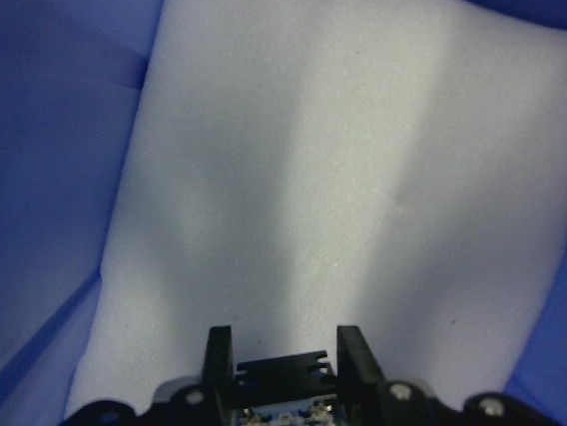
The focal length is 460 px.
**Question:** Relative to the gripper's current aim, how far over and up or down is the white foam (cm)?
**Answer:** 2.4 to the right, 6.8 up

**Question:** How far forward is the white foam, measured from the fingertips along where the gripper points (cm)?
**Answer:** 2.1

